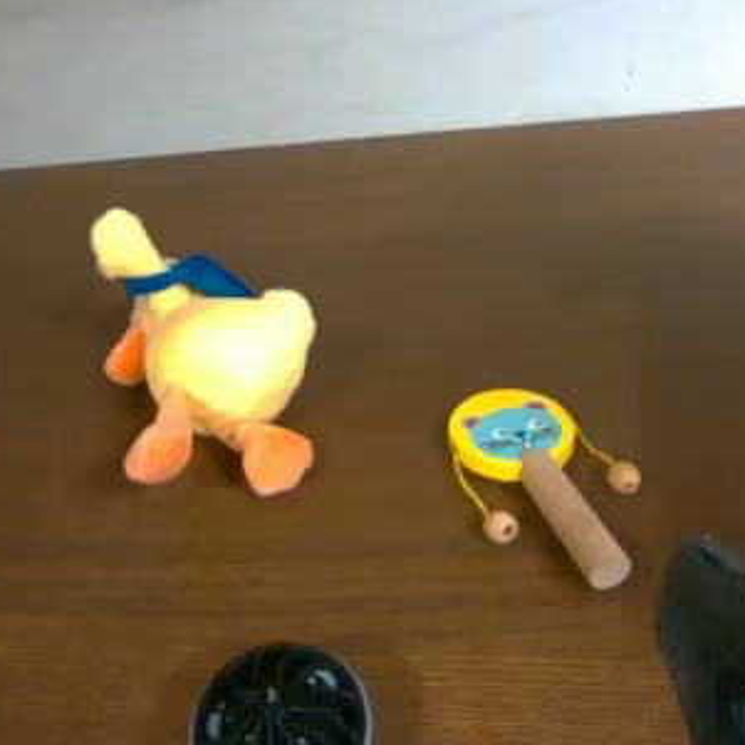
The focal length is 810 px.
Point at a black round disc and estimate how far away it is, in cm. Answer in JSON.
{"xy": [280, 696], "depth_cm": 23.5}
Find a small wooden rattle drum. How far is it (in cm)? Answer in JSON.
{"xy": [513, 426], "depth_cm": 32.9}
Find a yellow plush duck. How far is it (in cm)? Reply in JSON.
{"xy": [216, 347], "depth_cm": 33.5}
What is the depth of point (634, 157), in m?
0.534
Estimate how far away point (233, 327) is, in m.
0.340
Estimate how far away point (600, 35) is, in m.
0.562
